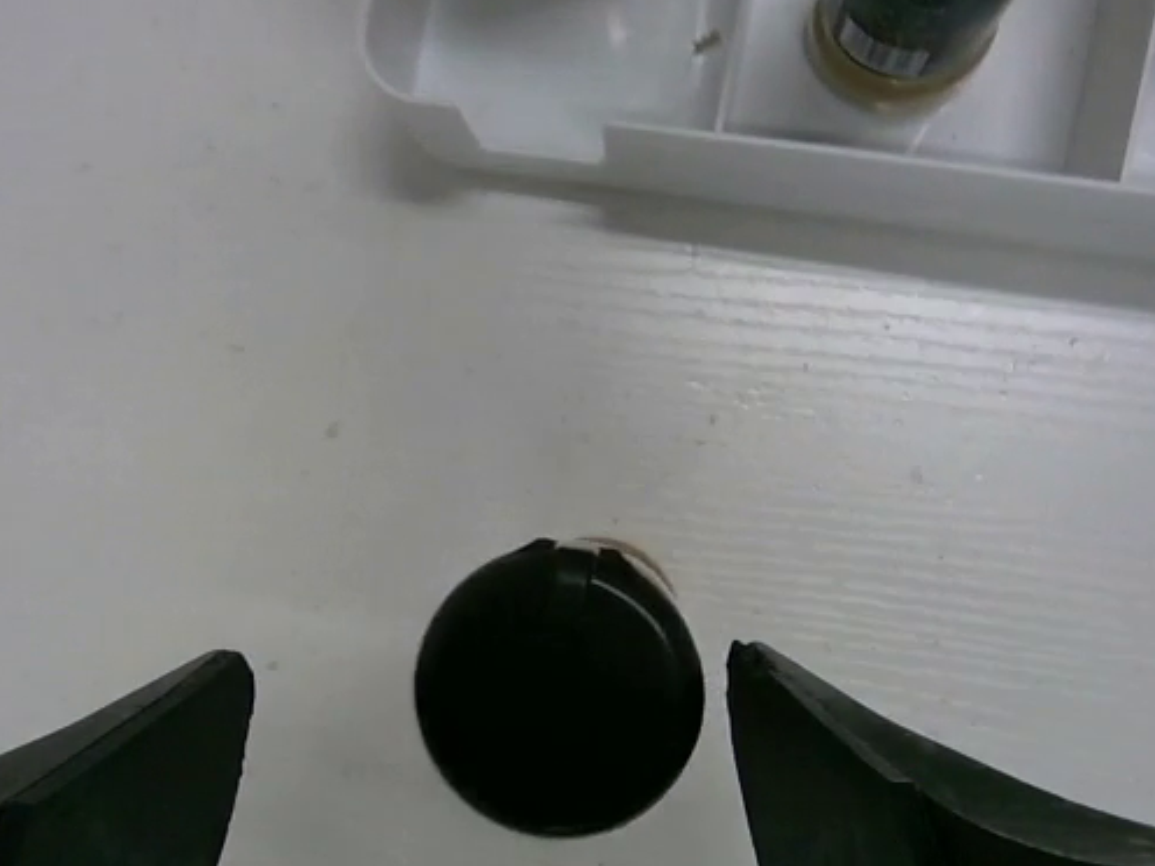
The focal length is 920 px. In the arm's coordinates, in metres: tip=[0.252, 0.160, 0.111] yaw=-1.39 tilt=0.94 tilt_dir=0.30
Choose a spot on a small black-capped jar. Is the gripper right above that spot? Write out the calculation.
Small black-capped jar: at (557, 666)
Going straight down, the gripper lands at: (487, 665)
Offset right in the picture ≈ 0.014 m
Offset up in the picture ≈ 0.001 m
Picture right, in the arm's axes = (cos(yaw), sin(yaw)) = (cos(-1.39), sin(-1.39)) = (0.180, -0.984)
Picture up, in the arm's axes = (-sin(yaw), cos(yaw)) = (0.984, 0.180)
Move = offset right × picture right + offset up × picture up = 0.014 × (0.180, -0.984) + 0.001 × (0.984, 0.180) = (0.004, -0.014) m
Target = tip + move = (0.252, 0.160) + (0.004, -0.014) = (0.256, 0.146) m
Length of the move = √(0.004² + (-0.014)²) = 0.015 m
Lined up (within 0.02 m)? 0.015 < 0.02, so yes
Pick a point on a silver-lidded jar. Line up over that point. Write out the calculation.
Silver-lidded jar: at (890, 40)
Going straight down, the gripper lands at: (487, 665)
Offset right in the picture ≈ 0.078 m
Offset up in the picture ≈ 0.126 m
Picture right, in the arm's axes = (cos(yaw), sin(yaw)) = (cos(-1.39), sin(-1.39)) = (0.180, -0.984)
Picture up, in the arm's axes = (-sin(yaw), cos(yaw)) = (0.984, 0.180)
Move = offset right × picture right + offset up × picture up = 0.078 × (0.180, -0.984) + 0.126 × (0.984, 0.180) = (0.138, -0.054) m
Target = tip + move = (0.252, 0.160) + (0.138, -0.054) = (0.390, 0.106) m
Length of the move = √(0.138² + (-0.054)²) = 0.148 m
Lined up to begin with (within 0.02 m)? 0.148 ≥ 0.02, so no
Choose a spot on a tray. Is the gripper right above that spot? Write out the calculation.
Tray: at (1102, 133)
Going straight down, the gripper lands at: (487, 665)
Offset right in the picture ≈ 0.129 m
Offset up in the picture ≈ 0.115 m
Picture right, in the arm's axes = (cos(yaw), sin(yaw)) = (cos(-1.39), sin(-1.39)) = (0.180, -0.984)
Picture up, in the arm's axes = (-sin(yaw), cos(yaw)) = (0.984, 0.180)
Move = offset right × picture right + offset up × picture up = 0.129 × (0.180, -0.984) + 0.115 × (0.984, 0.180) = (0.136, -0.106) m
Target = tip + move = (0.252, 0.160) + (0.136, -0.106) = (0.388, 0.054) m
Length of the move = √(0.136² + (-0.106)²) = 0.172 m
Lined up (within 0.02 m)? 0.172 ≥ 0.02, so no
